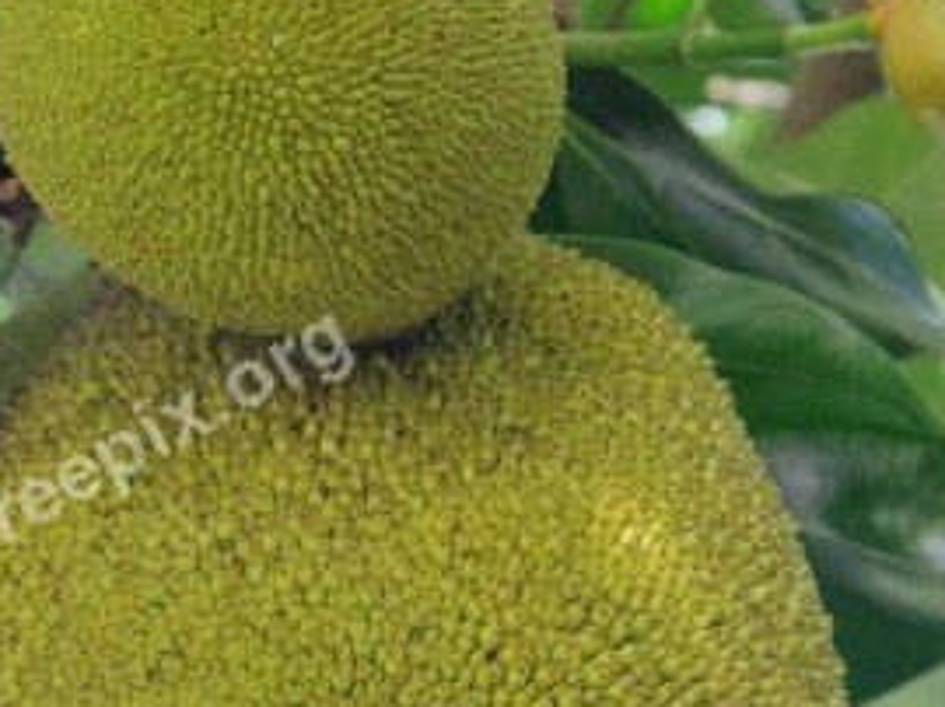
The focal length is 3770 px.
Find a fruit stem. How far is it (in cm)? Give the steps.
Location: (715, 43)
Endpoints: (568, 50), (873, 36)
Size in the image = sqrt((873 - 568)^2 + (50 - 36)^2) = 305 px
Physical size: about 8.6 cm
Depth = focal length * physical size / size in the image = 3770 * 8.6 / 305 = 106.3 cm
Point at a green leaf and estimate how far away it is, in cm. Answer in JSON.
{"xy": [862, 477], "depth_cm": 110.9}
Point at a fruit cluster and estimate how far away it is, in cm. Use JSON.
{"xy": [225, 663], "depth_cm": 94.4}
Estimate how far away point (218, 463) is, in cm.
98.7
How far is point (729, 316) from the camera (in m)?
1.103
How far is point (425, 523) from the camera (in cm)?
96.3
